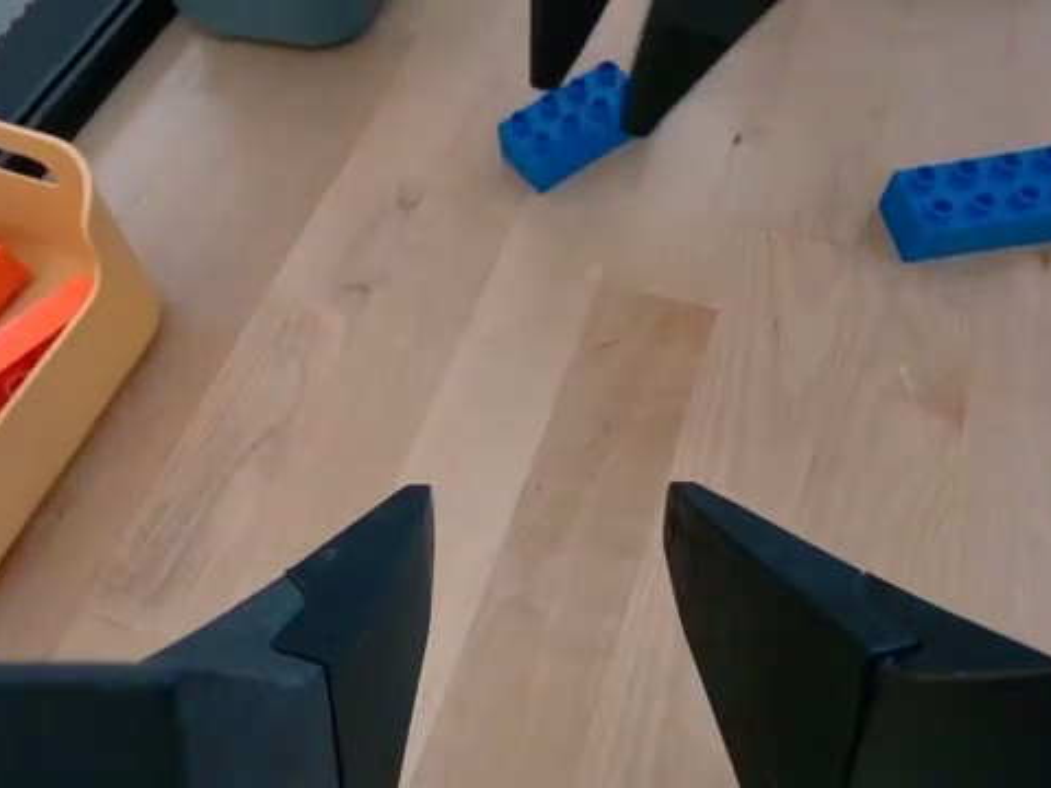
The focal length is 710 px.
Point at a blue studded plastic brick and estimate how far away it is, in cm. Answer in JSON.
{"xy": [1001, 200], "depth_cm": 26.5}
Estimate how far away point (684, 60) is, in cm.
21.3
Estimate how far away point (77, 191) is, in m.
0.28
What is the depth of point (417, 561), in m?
0.09
